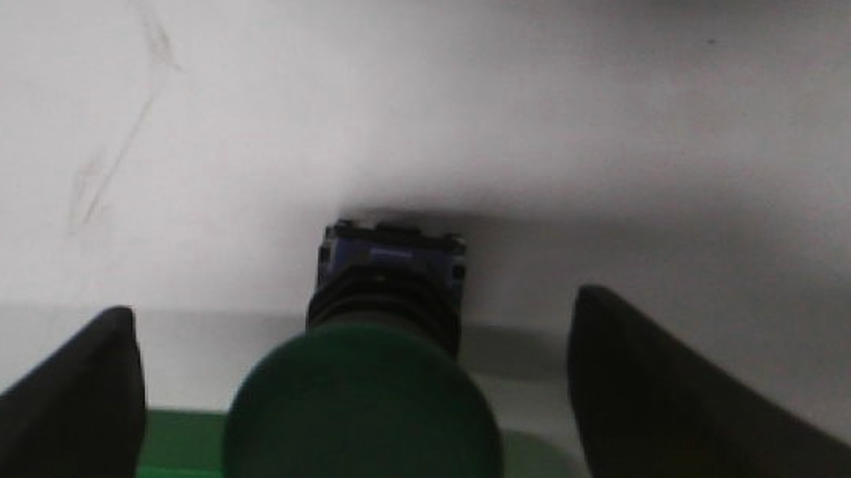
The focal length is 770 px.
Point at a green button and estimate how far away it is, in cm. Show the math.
Pixel: (360, 435)
Edges: (225, 430), (496, 430)
Apparent size = 496 - 225 = 271 px
Physical size ≈ 3.7 cm
Depth = focal length * physical size / apparent size = 770 * 3.7 / 271 = 10.5 cm
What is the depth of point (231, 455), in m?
0.11
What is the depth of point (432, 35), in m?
0.17
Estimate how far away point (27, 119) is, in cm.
18.7
